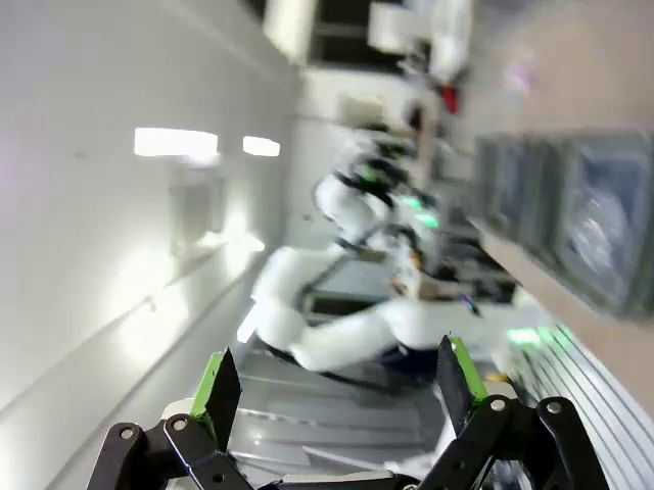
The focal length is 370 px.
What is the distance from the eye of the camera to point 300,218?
17.968 ft

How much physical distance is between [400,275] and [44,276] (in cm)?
243.7

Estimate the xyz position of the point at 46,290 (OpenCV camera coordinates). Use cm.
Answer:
(-132.9, 17.8, 144.6)

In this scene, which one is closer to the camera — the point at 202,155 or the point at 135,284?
the point at 135,284

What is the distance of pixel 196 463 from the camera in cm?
8.1

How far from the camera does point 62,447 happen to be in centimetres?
147.3

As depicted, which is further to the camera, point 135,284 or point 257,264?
point 257,264

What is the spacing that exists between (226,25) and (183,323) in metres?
2.535

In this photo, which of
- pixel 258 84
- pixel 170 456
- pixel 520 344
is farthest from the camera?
pixel 258 84

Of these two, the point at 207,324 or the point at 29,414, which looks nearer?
the point at 29,414

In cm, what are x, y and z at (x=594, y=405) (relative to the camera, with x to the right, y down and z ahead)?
(52.1, 29.4, 54.5)

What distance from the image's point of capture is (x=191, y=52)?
2369mm

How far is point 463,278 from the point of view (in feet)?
7.937

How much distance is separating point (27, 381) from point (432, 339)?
5.798 ft

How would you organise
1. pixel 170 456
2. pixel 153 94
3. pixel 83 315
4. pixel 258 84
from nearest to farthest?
pixel 170 456
pixel 83 315
pixel 153 94
pixel 258 84

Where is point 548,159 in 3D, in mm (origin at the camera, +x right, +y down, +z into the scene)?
(369, -154, 529)

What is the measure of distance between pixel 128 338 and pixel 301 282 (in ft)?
5.552

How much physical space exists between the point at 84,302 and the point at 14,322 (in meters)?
0.499

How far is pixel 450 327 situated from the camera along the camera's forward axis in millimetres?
847

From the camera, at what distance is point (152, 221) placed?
2315mm

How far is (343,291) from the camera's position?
5423mm

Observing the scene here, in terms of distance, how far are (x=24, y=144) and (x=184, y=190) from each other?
148.9 cm

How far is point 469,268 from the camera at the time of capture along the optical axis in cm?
240.5
